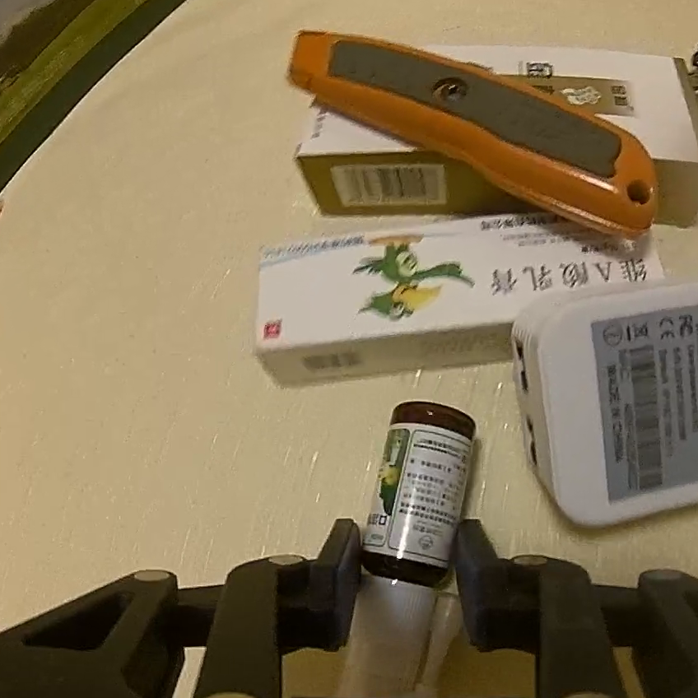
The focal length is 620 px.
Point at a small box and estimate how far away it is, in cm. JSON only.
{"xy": [380, 300], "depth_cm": 18.1}
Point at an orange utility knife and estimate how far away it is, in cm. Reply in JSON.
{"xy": [541, 148], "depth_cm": 16.5}
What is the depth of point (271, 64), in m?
0.277
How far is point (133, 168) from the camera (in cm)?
25.7
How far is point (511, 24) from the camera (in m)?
0.274
